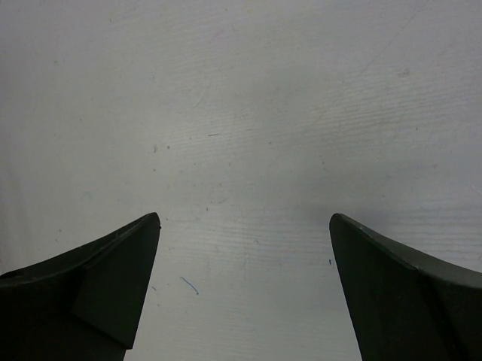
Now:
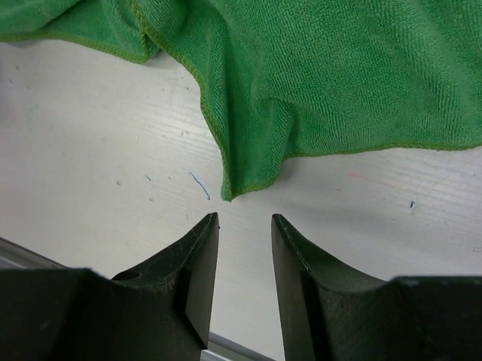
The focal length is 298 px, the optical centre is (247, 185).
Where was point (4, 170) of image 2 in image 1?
hidden
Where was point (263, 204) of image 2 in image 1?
[237, 289]
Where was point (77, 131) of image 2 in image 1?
hidden
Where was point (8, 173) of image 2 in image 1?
hidden
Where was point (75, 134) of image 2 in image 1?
hidden
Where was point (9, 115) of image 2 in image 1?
hidden
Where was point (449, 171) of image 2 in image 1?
hidden
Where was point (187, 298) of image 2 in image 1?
on the gripper
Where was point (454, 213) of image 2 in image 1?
hidden
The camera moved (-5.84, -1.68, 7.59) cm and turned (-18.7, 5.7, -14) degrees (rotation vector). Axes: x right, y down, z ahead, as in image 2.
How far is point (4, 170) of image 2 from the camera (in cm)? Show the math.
Match in image 1: hidden, so can't triangulate
Depth by eye ≈ 28.3 cm
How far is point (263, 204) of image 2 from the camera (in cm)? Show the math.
Match in image 1: (237, 289)
Lens distortion: small
Without the rotation = (237, 289) rotated by (18.7, -5.7, 14) degrees = (196, 180)
Shift in x = 196 − 263 = -67 px
Pixels from centre = 196 − 247 = -51 px
Depth = (focal length × move right − pixels from centre × move ahead) ÷ shift = (298 × (-5.84) − (-51) × 7.59) ÷ (-67) = (-1740.32 − (-387.09)) ÷ (-67) = -1353.23 ÷ (-67) = 20.2 cm
